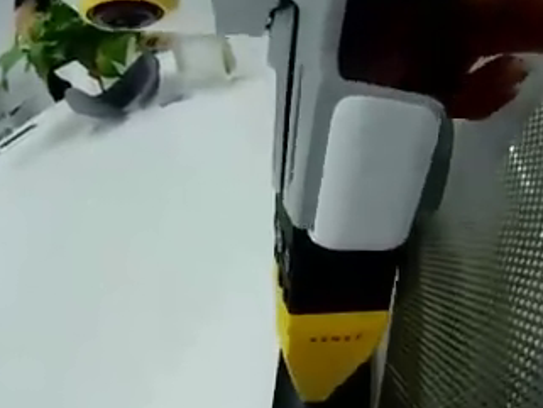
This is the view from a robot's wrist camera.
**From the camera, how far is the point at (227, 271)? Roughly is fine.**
21 centimetres.

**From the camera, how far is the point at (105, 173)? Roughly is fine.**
38 centimetres.

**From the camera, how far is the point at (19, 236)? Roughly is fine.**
31 centimetres.

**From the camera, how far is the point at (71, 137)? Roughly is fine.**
56 centimetres.

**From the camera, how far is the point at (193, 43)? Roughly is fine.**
55 centimetres.

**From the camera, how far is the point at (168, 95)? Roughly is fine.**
62 centimetres.

